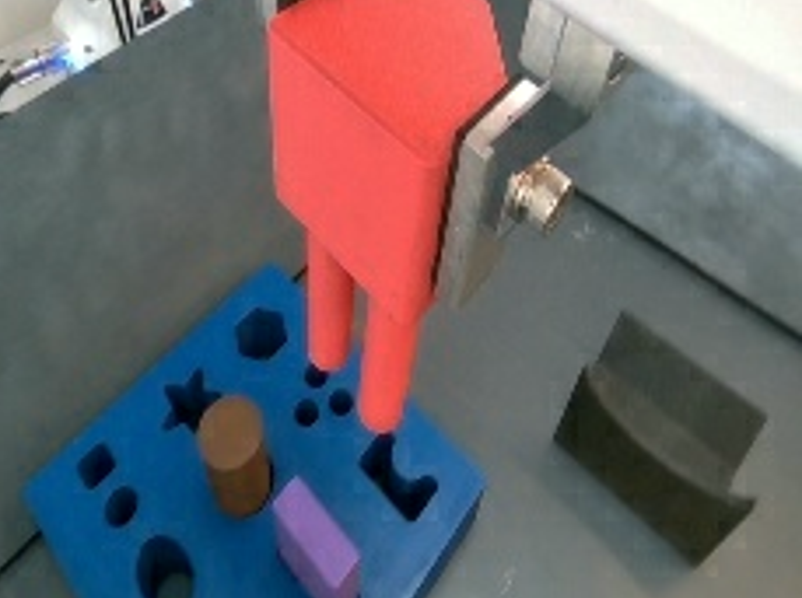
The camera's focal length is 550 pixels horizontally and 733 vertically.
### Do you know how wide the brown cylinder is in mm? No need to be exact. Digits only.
35

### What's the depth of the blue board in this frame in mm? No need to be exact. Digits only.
357

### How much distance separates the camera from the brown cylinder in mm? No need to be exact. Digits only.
341

